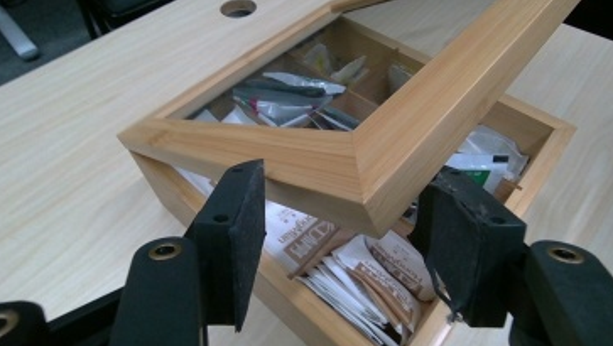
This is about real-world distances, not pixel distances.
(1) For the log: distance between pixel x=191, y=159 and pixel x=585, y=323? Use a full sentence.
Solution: The vector from pixel x=191, y=159 to pixel x=585, y=323 has a length of 169 mm.
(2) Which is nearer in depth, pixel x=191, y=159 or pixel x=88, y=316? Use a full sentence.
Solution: Of pixel x=88, y=316 and pixel x=191, y=159, the one nearer the lens is pixel x=88, y=316.
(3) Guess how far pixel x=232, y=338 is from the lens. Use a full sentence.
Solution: Measured from the camera, pixel x=232, y=338 is 251 mm away.
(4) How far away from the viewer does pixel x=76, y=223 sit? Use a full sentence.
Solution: The camera sees pixel x=76, y=223 at a depth of 307 mm.
